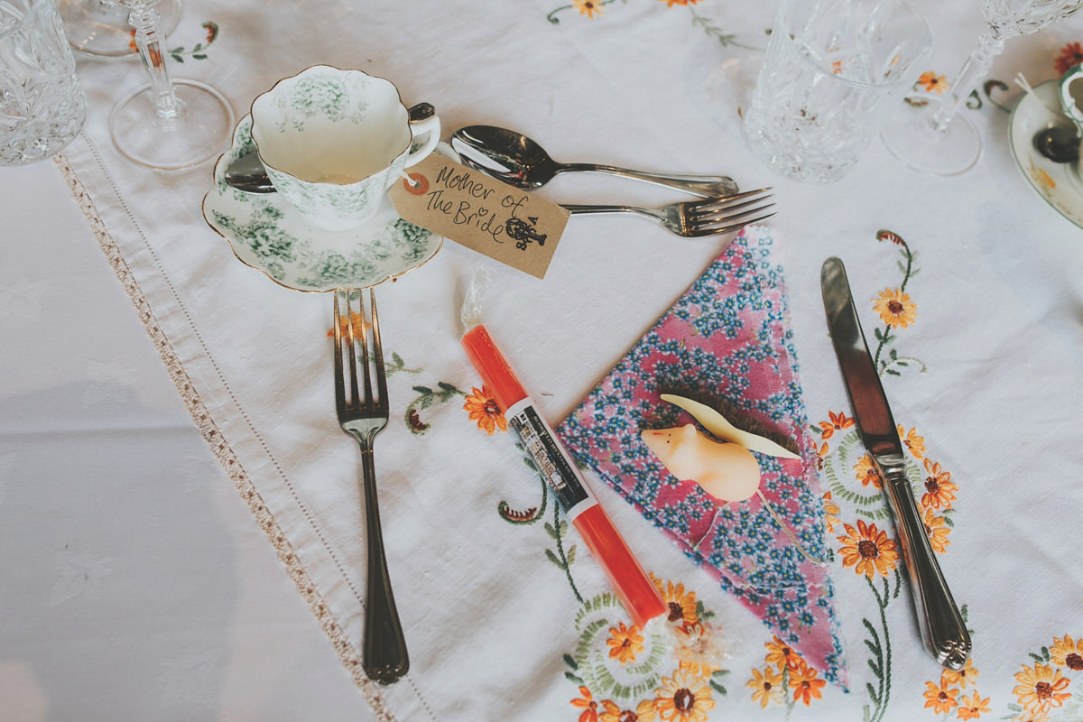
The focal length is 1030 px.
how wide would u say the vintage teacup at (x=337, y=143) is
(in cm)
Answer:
~8.8 cm.
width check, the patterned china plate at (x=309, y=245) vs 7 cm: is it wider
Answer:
Yes.
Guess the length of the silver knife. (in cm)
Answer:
~22.9 cm.
